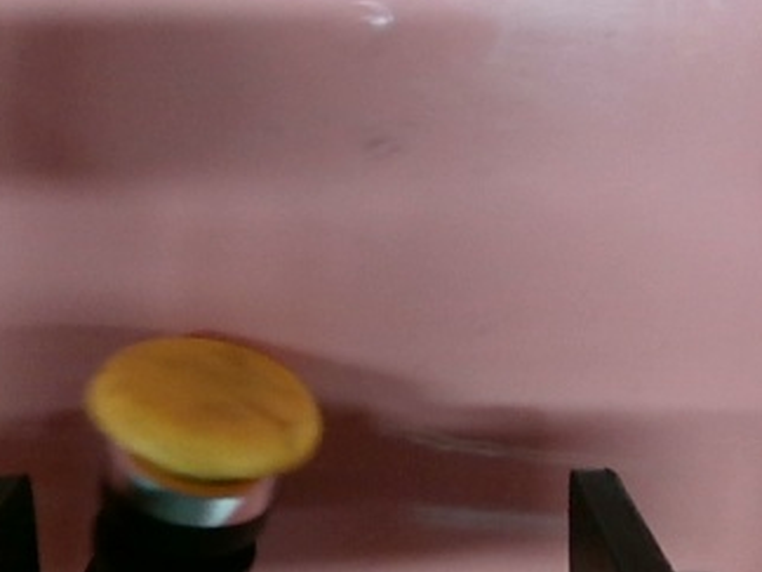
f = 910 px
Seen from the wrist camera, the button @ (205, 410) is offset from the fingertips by 1.5 centimetres to the left.
